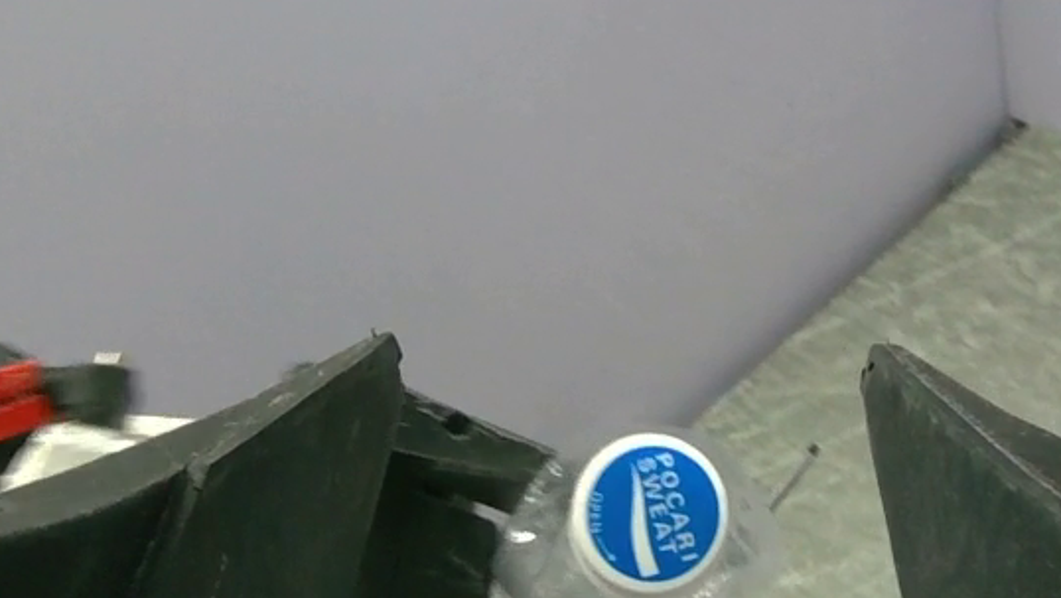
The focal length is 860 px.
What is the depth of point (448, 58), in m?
0.592
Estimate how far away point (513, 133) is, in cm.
63.9
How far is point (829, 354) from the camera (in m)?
0.816
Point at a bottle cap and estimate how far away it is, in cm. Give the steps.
Location: (647, 510)
Edges: (649, 433), (649, 593)
Apparent size = 593 - 433 = 160 px
Real size: about 2.8 cm
Distance = focal length * real size / apparent size = 860 * 2.8 / 160 = 15.1 cm
